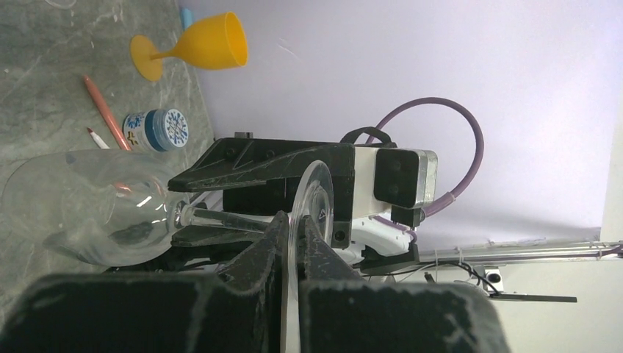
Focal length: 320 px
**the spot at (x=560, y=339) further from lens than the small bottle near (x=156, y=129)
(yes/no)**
Yes.

